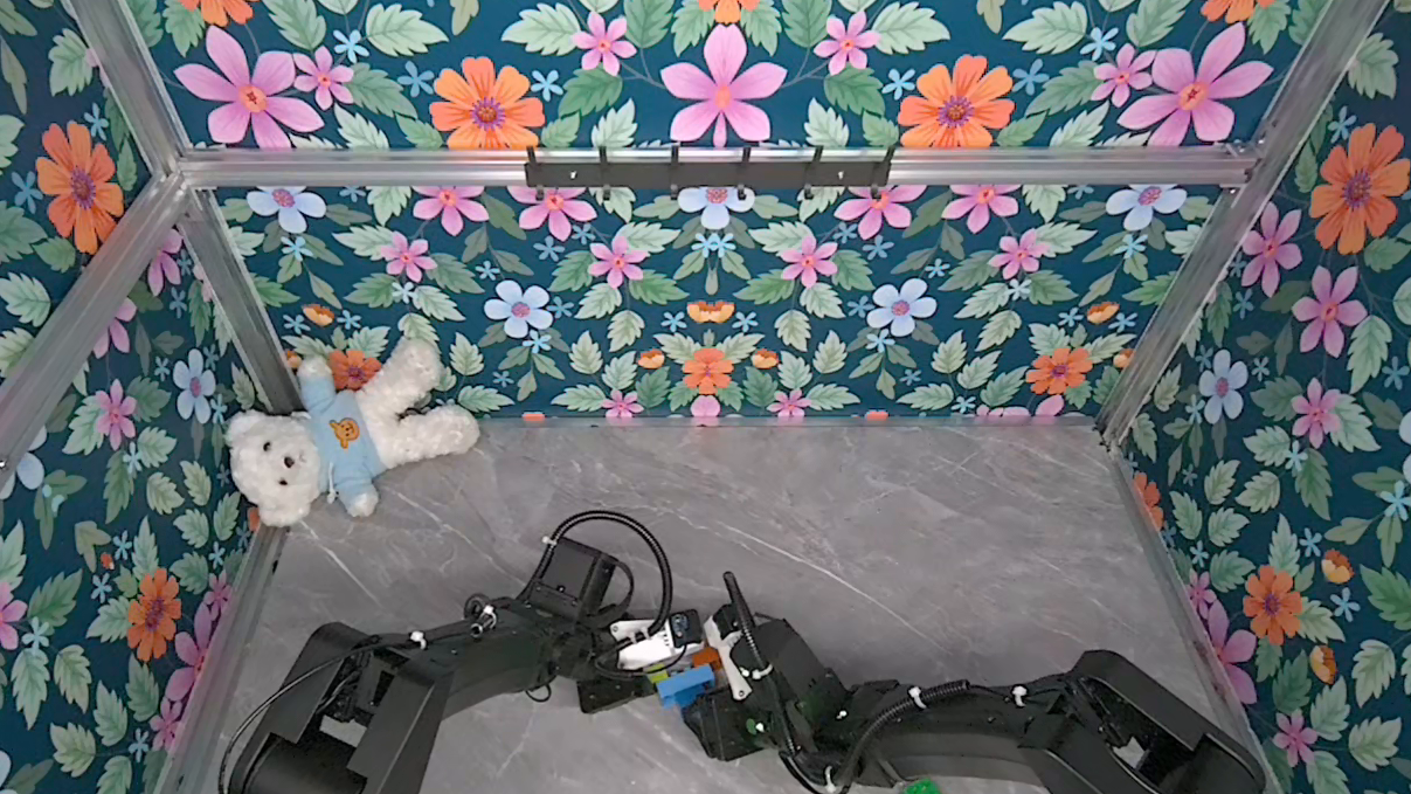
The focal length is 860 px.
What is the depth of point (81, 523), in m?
0.835
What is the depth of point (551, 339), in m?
1.155
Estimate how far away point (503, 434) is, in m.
1.219
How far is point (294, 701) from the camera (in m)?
0.513
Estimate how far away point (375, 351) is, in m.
1.165
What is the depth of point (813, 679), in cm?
74.0
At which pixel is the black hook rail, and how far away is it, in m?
(818, 172), 0.930 m
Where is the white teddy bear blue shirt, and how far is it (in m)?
(334, 448), 1.096 m
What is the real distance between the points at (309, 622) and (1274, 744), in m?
1.113
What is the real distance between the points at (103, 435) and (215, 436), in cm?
21.0
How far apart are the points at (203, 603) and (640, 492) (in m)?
0.557
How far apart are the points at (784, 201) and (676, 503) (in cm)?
40.0
